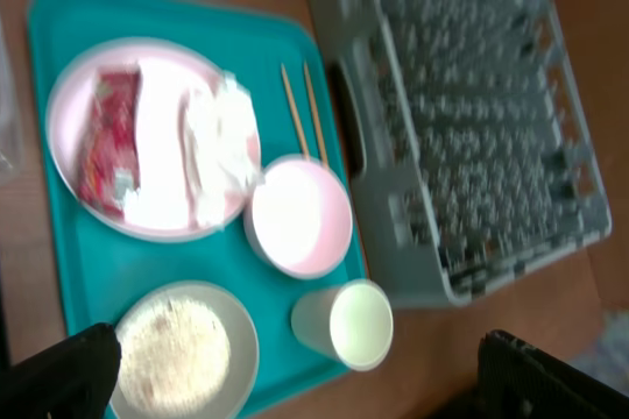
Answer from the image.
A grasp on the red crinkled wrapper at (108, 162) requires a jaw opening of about 0.04 meters.
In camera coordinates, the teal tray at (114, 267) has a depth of 0.32 meters.
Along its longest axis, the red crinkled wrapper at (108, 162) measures 0.13 meters.
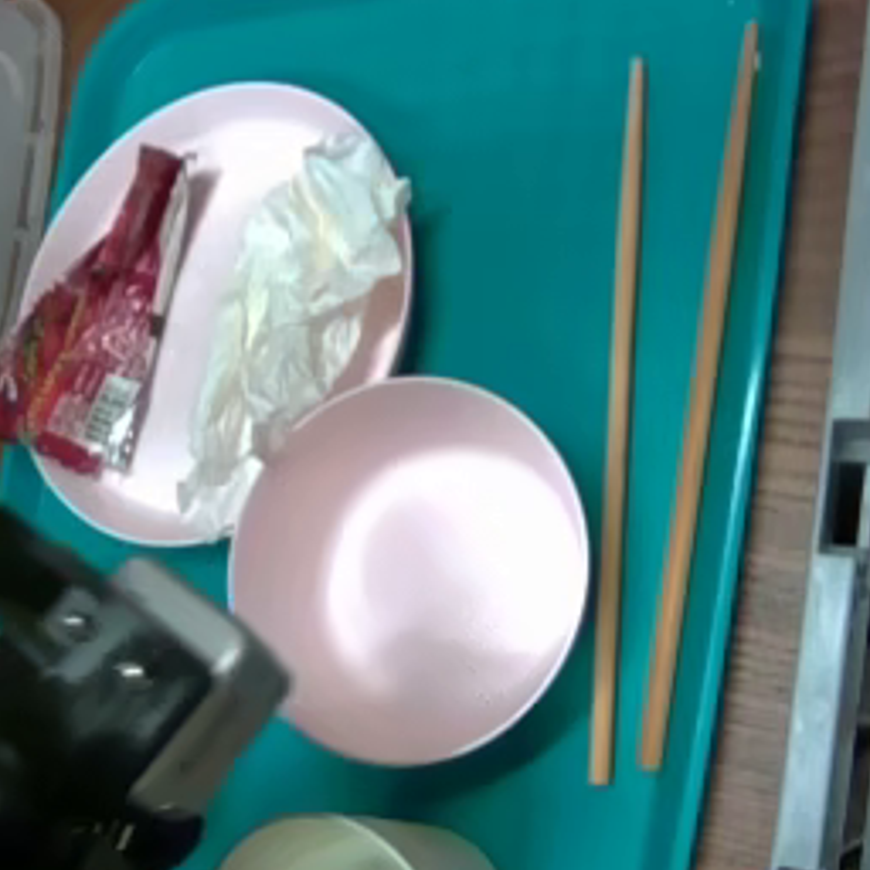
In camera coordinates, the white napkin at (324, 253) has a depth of 0.38 meters.
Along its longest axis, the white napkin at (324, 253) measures 0.14 meters.
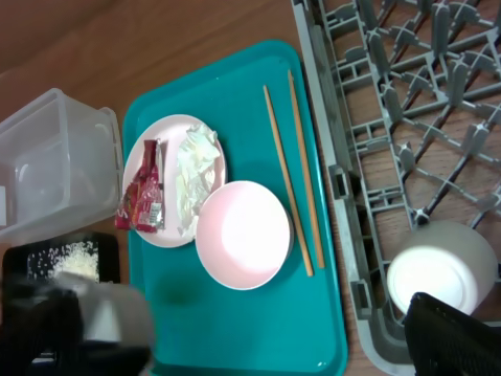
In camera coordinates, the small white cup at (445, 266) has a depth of 0.22 meters.
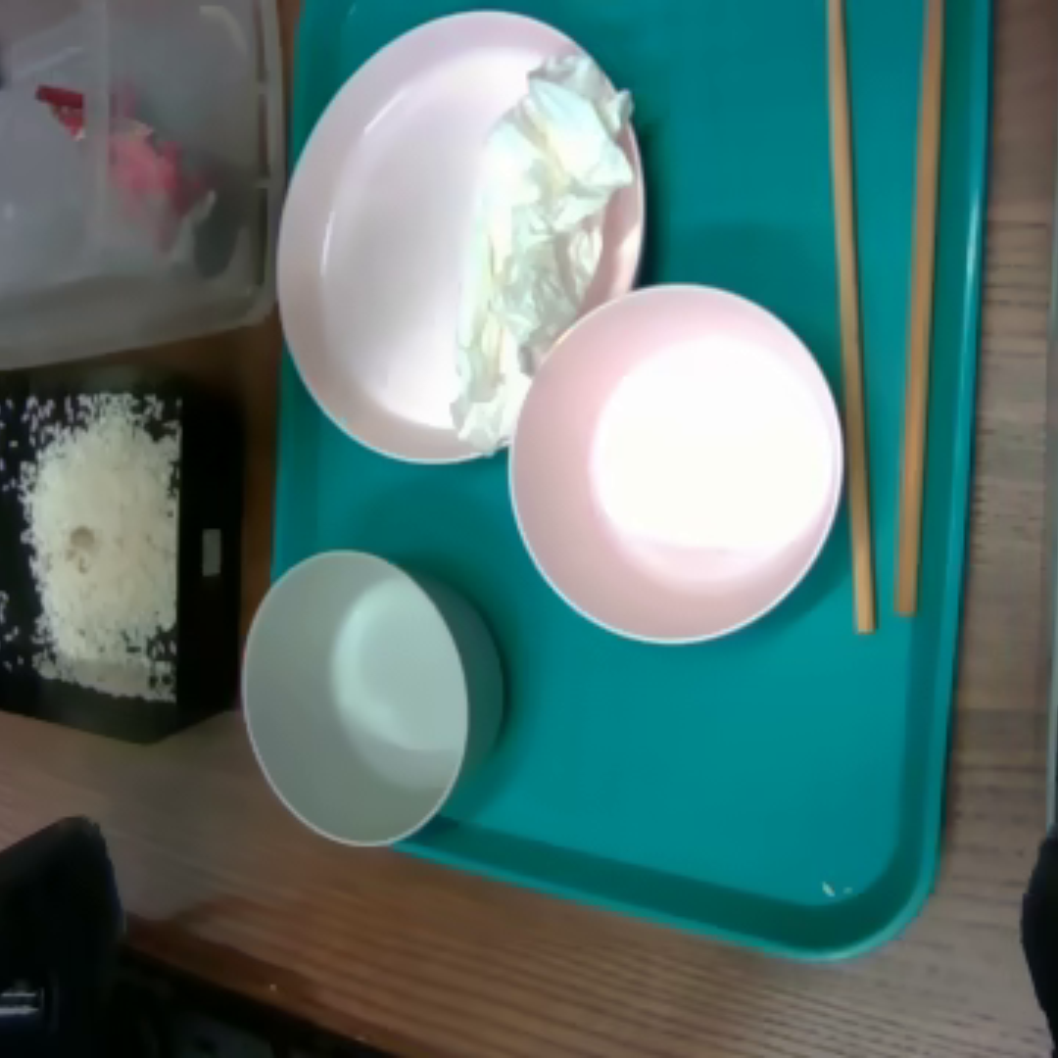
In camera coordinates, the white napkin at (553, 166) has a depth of 0.35 meters.
